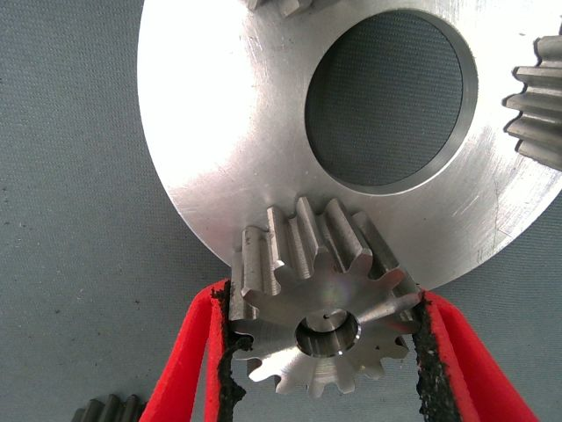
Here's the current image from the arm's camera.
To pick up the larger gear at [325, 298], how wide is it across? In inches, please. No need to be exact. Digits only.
2

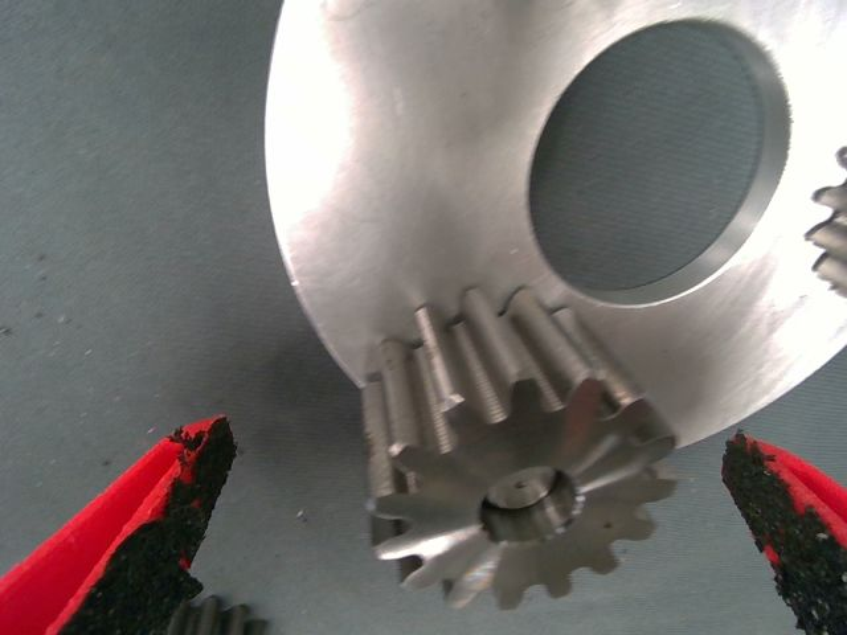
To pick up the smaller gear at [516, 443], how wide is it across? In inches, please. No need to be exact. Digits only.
2

